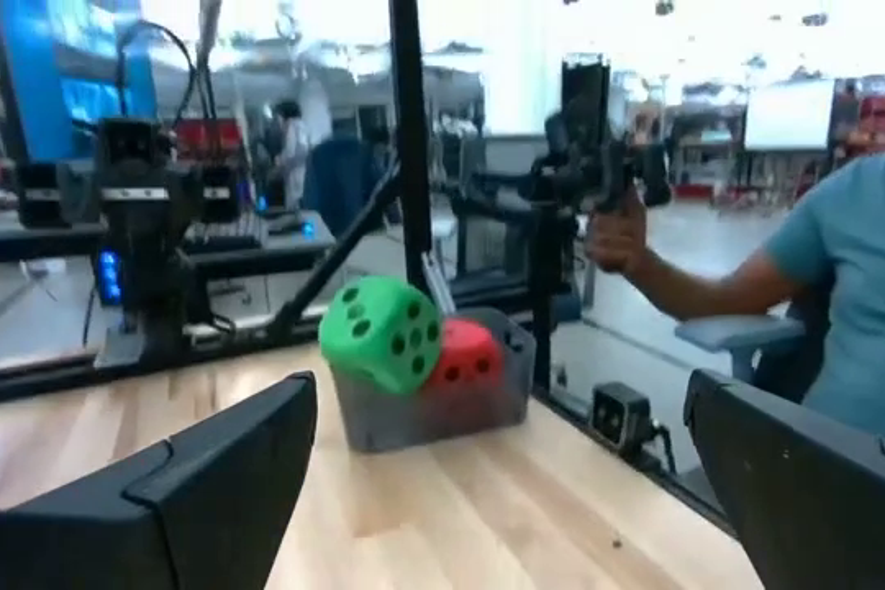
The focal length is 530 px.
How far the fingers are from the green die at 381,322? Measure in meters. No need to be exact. 0.33
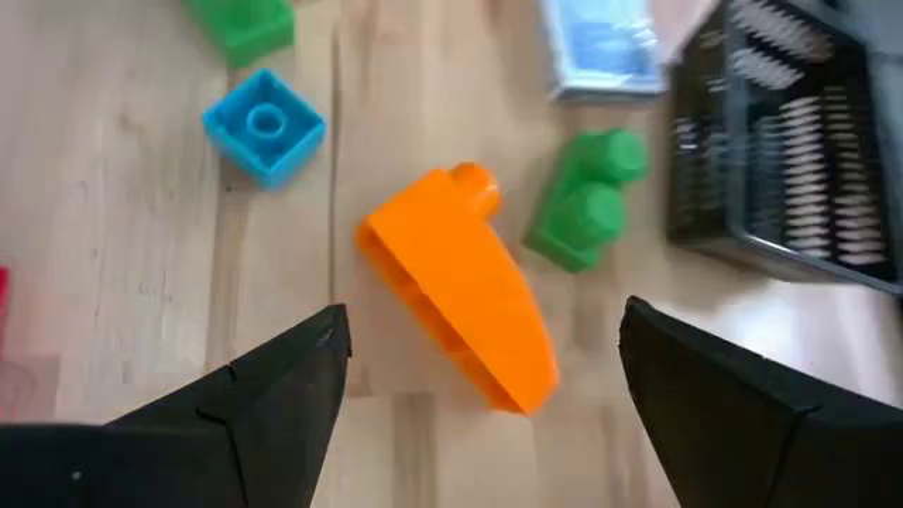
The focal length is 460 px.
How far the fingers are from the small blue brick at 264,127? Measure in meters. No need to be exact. 0.13
